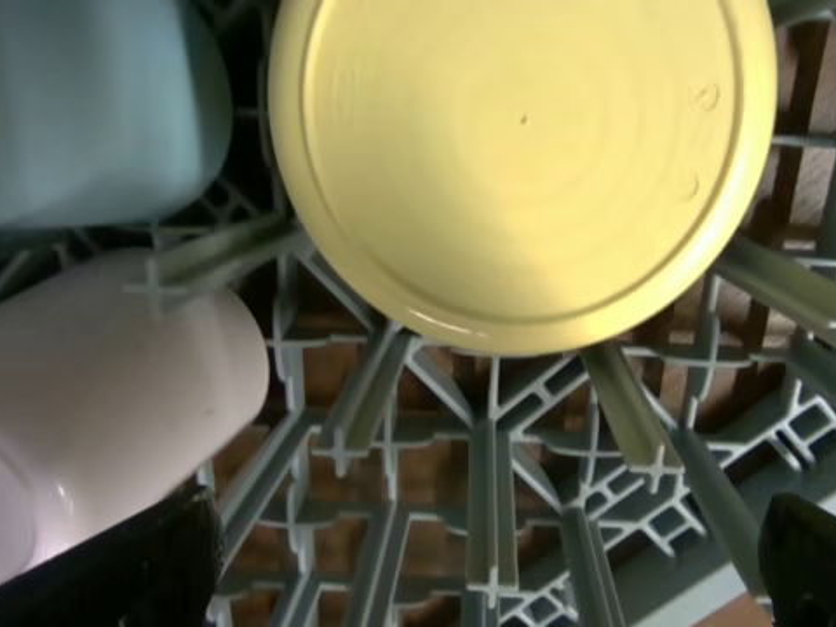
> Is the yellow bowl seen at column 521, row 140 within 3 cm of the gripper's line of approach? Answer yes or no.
no
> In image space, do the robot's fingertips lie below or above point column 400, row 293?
The robot's fingertips appear below point column 400, row 293 in the image.
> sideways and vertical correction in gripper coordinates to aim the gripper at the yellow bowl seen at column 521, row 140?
Move 0.6 cm right and 5.6 cm up.
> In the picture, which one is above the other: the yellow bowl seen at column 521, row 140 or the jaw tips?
In the picture, the yellow bowl seen at column 521, row 140 is above the jaw tips.
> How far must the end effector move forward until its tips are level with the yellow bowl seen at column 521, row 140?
4.0 cm more.
